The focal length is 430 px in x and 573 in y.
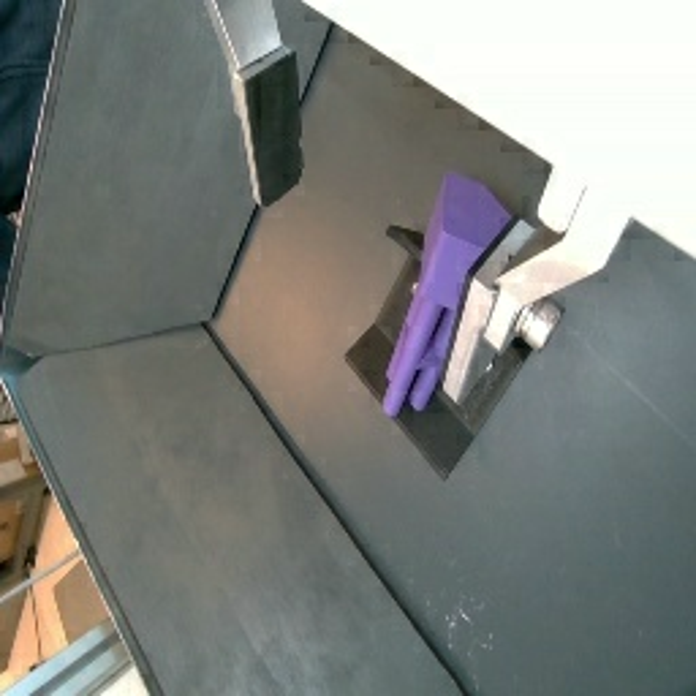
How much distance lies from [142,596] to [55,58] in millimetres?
393

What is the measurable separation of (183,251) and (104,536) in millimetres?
241

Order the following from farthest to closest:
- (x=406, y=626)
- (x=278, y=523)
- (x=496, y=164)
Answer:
1. (x=278, y=523)
2. (x=406, y=626)
3. (x=496, y=164)

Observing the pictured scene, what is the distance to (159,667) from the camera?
392 millimetres

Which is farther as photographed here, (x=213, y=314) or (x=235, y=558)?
(x=213, y=314)

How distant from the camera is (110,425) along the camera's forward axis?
1.564 ft

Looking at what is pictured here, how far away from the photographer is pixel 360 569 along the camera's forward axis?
16.64 inches

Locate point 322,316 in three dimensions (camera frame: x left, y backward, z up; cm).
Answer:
(1.8, -44.2, 2.4)

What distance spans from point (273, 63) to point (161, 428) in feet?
1.331

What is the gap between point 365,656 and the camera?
1.299 ft

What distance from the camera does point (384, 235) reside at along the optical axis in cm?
40.0

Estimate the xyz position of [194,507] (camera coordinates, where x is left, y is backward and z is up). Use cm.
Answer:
(15.3, -44.5, -12.6)

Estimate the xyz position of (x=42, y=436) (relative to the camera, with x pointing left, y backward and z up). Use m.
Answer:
(0.334, -0.471, -0.074)

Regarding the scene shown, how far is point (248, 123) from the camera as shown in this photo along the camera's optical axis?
142mm

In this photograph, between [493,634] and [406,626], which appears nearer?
[493,634]

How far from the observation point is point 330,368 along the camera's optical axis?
442 millimetres

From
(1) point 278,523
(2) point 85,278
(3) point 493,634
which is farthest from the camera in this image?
(2) point 85,278

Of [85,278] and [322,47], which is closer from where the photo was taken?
[322,47]

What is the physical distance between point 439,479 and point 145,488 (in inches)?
12.06

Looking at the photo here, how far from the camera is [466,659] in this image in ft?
1.288

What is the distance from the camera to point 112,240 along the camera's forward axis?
1.522 feet

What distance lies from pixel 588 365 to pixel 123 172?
17.93 inches
